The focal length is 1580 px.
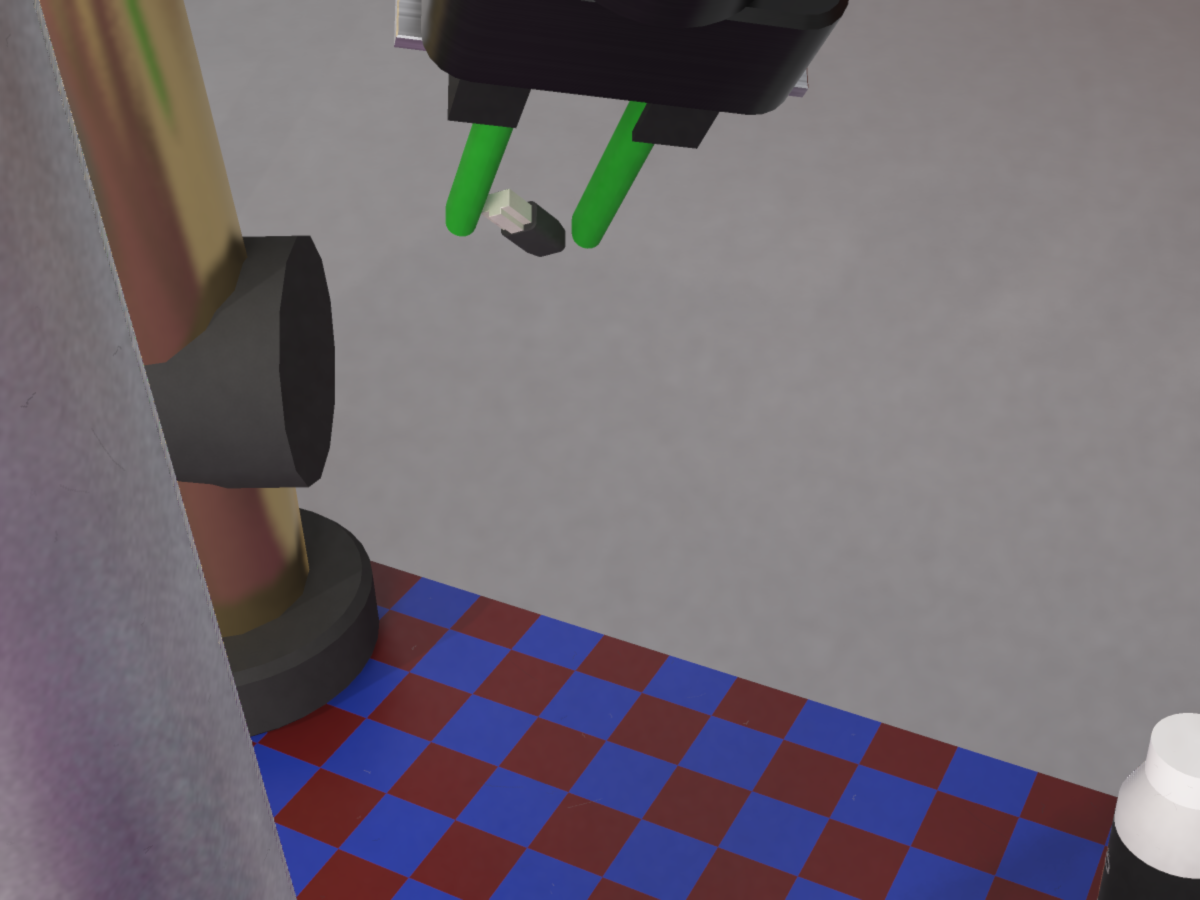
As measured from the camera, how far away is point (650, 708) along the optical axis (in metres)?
0.652

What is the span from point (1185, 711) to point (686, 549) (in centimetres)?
59.4

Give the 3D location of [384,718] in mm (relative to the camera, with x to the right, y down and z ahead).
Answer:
(-89, 111, 652)

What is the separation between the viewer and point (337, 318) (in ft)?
8.042

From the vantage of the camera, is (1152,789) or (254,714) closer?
(1152,789)

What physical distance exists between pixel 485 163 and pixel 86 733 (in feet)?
1.335

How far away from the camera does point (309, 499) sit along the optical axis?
203.8cm

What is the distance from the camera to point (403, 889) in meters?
0.576

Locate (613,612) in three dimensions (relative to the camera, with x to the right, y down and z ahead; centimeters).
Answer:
(1.6, 18.8, 182.5)

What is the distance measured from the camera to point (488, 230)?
270.1cm

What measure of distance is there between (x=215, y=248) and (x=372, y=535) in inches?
56.34

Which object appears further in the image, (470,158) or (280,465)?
(280,465)

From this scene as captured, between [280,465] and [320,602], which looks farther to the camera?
[320,602]

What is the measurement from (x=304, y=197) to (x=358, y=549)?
2.248 metres

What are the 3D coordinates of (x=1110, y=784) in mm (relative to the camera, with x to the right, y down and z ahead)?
(509, 333, 1572)

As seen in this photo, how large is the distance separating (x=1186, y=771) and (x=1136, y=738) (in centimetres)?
121.3

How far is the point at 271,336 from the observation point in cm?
56.6

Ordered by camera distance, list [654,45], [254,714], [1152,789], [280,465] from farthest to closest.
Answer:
[254,714]
[280,465]
[1152,789]
[654,45]

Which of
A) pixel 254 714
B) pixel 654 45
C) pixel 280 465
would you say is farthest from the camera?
pixel 254 714

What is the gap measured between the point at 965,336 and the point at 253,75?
1.782m

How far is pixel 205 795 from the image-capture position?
0.125 m

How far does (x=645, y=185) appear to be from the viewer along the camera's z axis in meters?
2.838

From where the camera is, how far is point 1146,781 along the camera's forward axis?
50.4 cm
